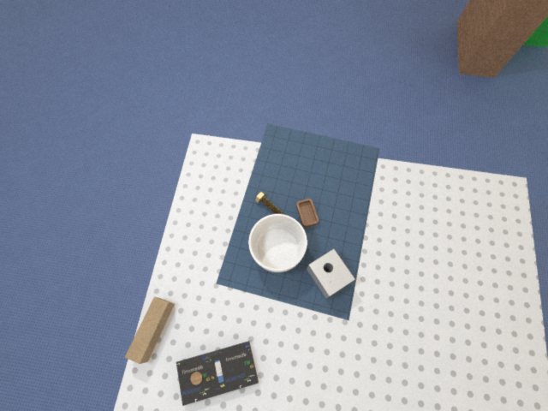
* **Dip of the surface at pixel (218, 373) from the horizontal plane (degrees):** 0
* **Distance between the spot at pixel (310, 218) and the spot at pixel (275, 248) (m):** 0.134
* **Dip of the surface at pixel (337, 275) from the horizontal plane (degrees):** 1
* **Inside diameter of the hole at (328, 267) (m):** 0.026
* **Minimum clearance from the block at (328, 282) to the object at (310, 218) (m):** 0.092
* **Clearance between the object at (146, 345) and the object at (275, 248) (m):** 0.238
